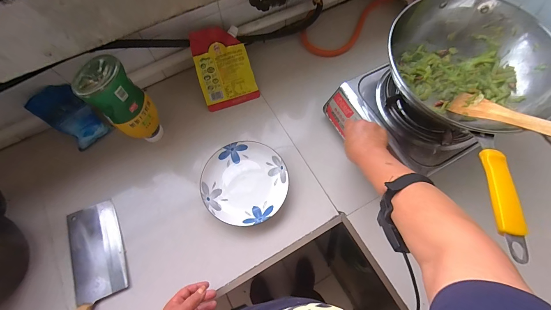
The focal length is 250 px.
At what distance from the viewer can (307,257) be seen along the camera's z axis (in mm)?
1151

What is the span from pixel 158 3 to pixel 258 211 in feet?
1.49

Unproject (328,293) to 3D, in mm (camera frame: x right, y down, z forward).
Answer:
(236, 623, 1140)

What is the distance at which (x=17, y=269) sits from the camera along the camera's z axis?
51.3 cm

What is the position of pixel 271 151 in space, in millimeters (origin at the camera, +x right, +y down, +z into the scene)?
(-10, -9, 618)

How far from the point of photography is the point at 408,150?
60.2 cm

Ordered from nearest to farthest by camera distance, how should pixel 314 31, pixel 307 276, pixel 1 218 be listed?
pixel 1 218
pixel 314 31
pixel 307 276

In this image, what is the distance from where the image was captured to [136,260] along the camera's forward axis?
1.836 ft

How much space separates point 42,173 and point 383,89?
0.89m

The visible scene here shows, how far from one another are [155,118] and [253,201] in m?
0.30

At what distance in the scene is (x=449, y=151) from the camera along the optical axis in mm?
573

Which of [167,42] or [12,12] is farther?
[167,42]

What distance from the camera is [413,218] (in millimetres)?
310

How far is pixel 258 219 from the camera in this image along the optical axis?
1.835ft

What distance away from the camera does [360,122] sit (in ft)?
1.65

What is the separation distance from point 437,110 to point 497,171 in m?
0.20

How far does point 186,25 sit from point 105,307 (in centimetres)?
67.8

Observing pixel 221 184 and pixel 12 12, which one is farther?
pixel 221 184

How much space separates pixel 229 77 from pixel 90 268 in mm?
550

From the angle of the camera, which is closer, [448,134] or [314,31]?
[448,134]

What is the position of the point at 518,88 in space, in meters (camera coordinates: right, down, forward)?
(0.508, -0.140, 0.532)

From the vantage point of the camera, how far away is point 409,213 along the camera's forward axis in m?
0.32

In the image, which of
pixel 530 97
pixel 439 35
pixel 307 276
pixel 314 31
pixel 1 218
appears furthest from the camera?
pixel 307 276
